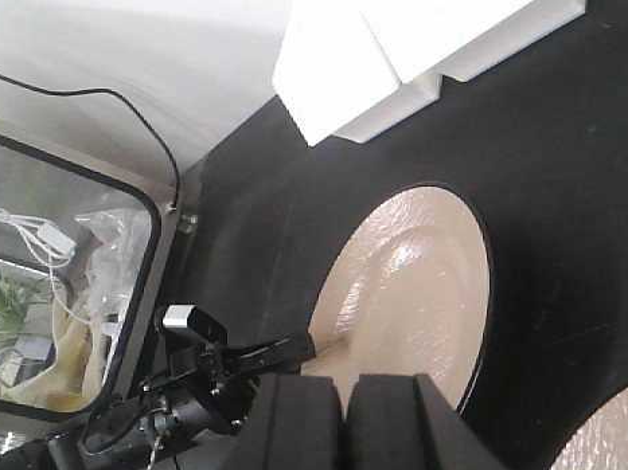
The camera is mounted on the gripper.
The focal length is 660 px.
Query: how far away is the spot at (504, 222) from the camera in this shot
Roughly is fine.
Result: 46 cm
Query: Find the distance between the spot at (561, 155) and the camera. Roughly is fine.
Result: 43 cm
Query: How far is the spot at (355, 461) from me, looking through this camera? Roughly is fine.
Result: 9 cm
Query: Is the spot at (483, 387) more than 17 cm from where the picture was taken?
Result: yes
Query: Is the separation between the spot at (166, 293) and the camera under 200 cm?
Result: yes
